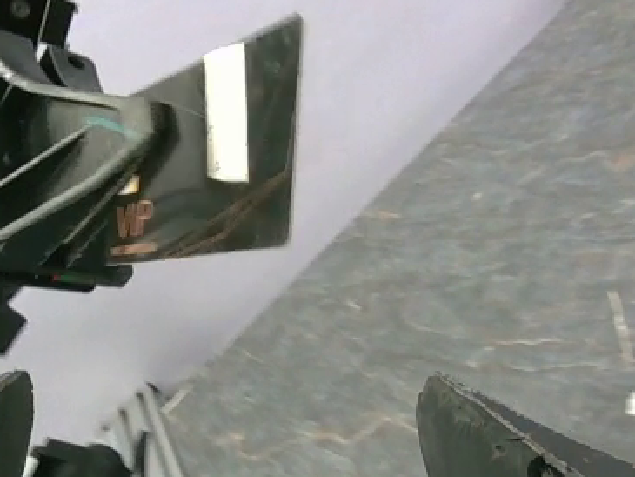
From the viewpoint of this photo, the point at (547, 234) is 55.0 cm away.
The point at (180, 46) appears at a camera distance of 73.4 cm.
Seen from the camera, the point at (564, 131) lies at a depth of 63.7 cm.
